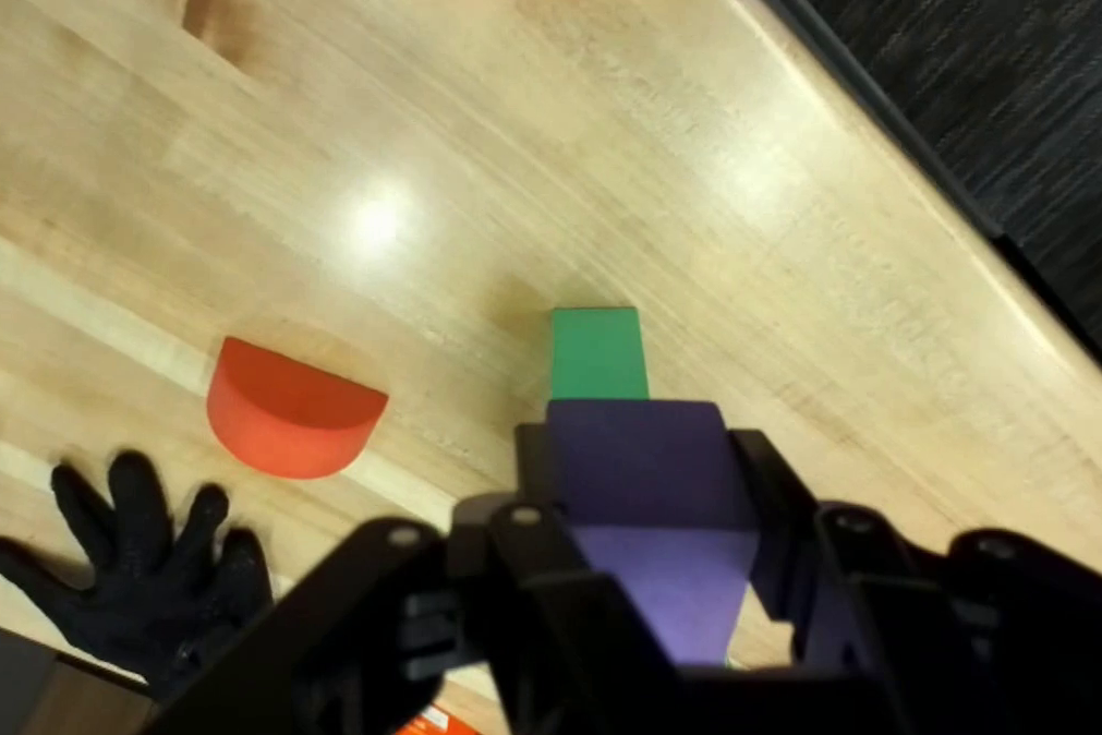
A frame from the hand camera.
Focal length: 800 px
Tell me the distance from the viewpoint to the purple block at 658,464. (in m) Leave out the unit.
0.155
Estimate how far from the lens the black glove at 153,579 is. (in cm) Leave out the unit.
45.6
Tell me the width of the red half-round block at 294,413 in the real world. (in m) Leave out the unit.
0.074
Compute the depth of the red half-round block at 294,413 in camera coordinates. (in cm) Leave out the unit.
35.2
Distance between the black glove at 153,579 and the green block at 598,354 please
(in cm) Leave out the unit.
30.0
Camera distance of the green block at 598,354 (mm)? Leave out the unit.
319
